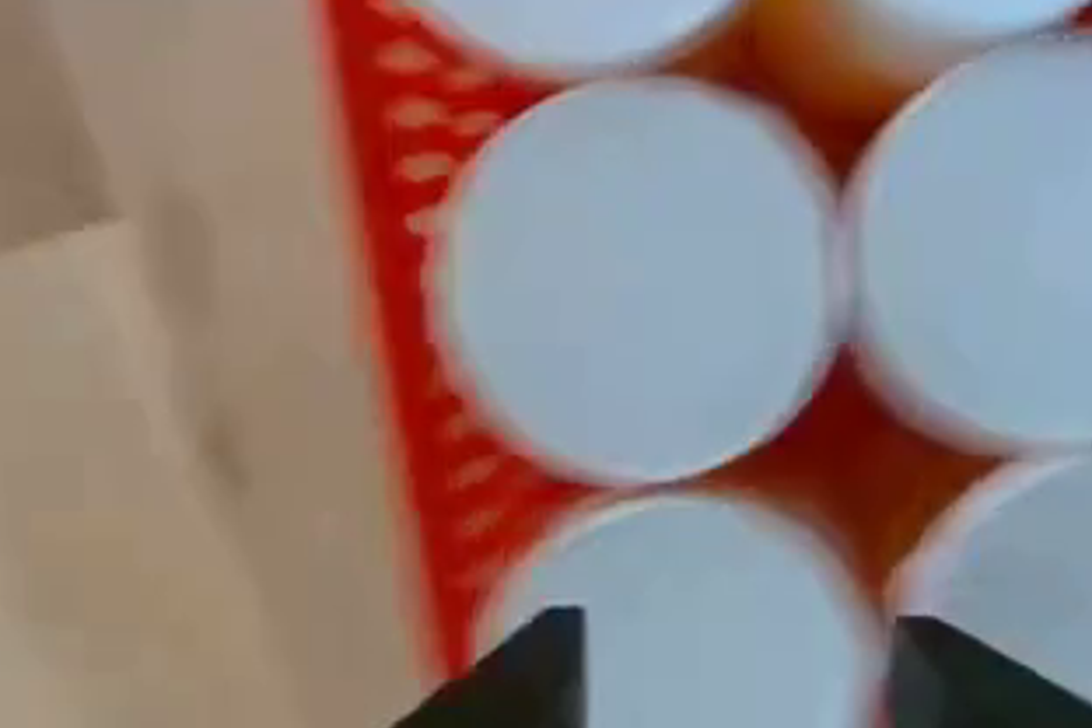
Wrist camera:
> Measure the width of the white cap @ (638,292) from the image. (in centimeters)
roughly 4.5 cm
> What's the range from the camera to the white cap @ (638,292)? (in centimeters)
roughly 12.5 cm
